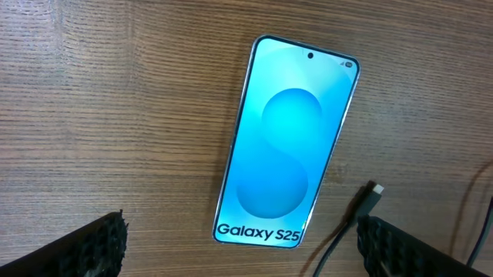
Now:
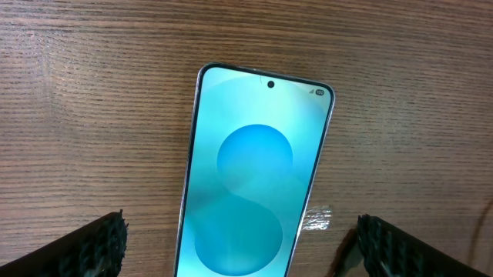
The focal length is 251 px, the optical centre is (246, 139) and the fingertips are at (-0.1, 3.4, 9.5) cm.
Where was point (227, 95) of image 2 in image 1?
[275, 62]
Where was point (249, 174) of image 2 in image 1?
[287, 131]
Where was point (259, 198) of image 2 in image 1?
[293, 152]
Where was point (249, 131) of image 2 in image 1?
[290, 93]
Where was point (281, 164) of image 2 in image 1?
[312, 124]
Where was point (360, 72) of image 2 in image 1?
[380, 51]
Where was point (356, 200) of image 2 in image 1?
[368, 161]
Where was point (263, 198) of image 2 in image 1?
[296, 153]
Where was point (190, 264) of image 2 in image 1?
[231, 206]
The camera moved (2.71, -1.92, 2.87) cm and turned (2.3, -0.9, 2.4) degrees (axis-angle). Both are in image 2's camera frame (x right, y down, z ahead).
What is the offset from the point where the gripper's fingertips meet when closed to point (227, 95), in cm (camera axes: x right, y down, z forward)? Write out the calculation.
Match in image 1: (275, 62)
Lens distortion: small
Corrected for the turn = (275, 62) rotated by (-2.3, 0.9, -2.4) degrees = (276, 72)
Shift in x = 276 - 227 = 49 px
Pixels from centre = 276 - 246 = 30 px
Depth = (focal length * move right - pixels from centre * move ahead) / shift = (251 * 2.71 - 30 * 2.87) / 49 = (680.21 - 86.1) / 49 = 594.11 / 49 = 12.1 cm
Right of the camera = (x - centre x) * depth / focal length = (227 - 246) * 12.1 / 251 = -0.9 cm
Down from the camera = (y - centre y) * depth / focal length = (95 - 139) * 12.1 / 251 = -2.1 cm
From the fingertips = (right, down, depth) - fingertips = (-0.9, -2.1, 12.1) - (-0.1, 3.4, 9.5) = (-0.8, -5.5, 2.6) cm
Between the fingers? no
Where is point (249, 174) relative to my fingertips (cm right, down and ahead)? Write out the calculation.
Match in image 1: (287, 131)
Lens distortion: small
Corrected for the turn = (287, 131) rotated by (-2.3, 0.9, -2.4) degrees = (291, 139)
Shift in x = 291 - 249 = 42 px
Pixels from centre = 291 - 246 = 45 px
Depth = (focal length * move right - pixels from centre * move ahead) / shift = (251 * 2.71 - 45 * 2.87) / 42 = (680.21 - 129.15) / 42 = 551.06 / 42 = 13.1 cm
Right of the camera = (x - centre x) * depth / focal length = (249 - 246) * 13.1 / 251 = 0.2 cm
Down from the camera = (y - centre y) * depth / focal length = (174 - 139) * 13.1 / 251 = 1.8 cm
From the fingertips = (right, down, depth) - fingertips = (0.2, 1.8, 13.1) - (-0.1, 3.4, 9.5) = (0.3, -1.6, 3.6) cm
Between the fingers? no
